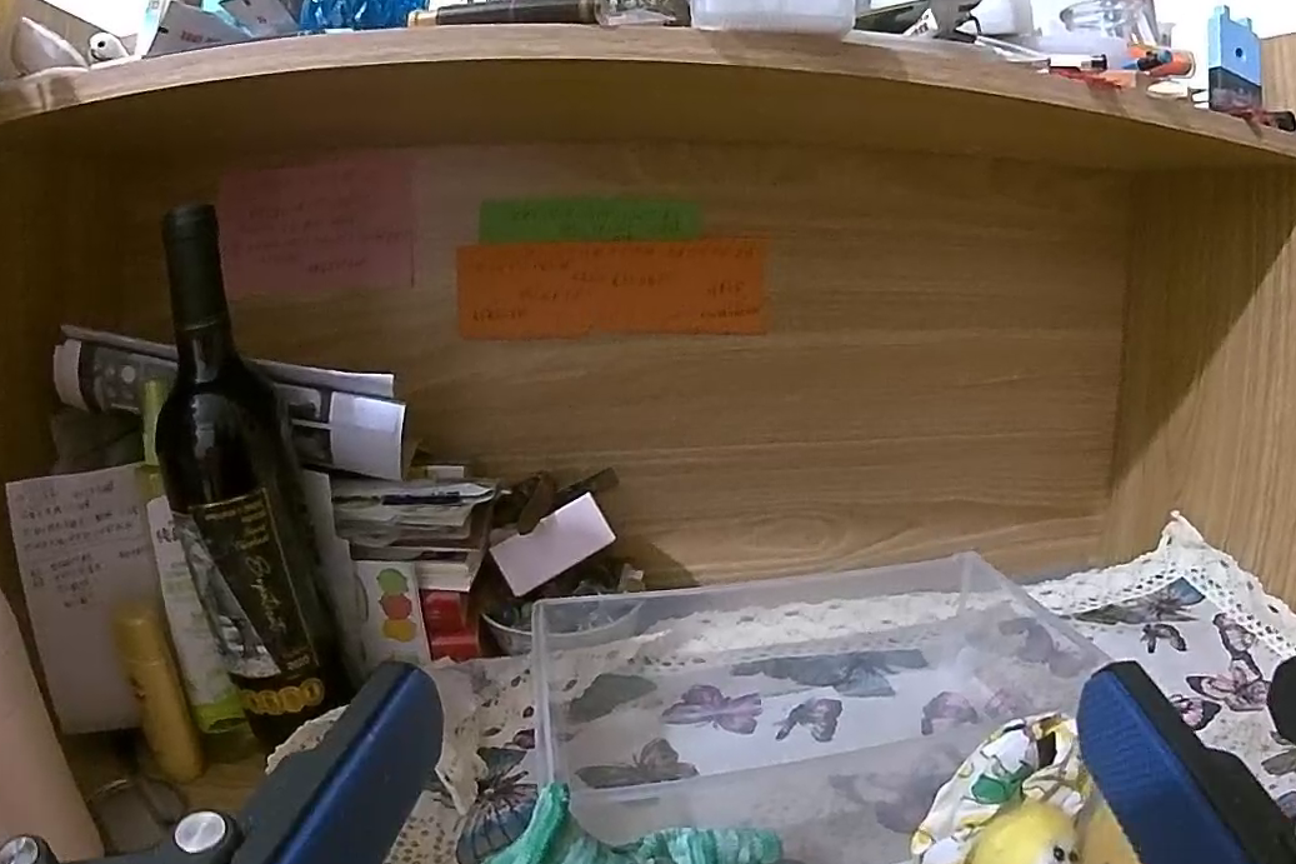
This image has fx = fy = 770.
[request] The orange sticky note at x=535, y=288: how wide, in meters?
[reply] 0.060 m
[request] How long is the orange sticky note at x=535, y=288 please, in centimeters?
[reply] 20.8 cm
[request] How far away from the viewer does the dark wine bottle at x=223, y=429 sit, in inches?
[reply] 11.2 in
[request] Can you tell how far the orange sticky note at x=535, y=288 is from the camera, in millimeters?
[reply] 484 mm
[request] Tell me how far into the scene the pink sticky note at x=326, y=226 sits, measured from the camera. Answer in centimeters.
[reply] 43.3 cm
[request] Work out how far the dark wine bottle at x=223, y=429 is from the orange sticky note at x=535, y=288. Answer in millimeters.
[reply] 241 mm
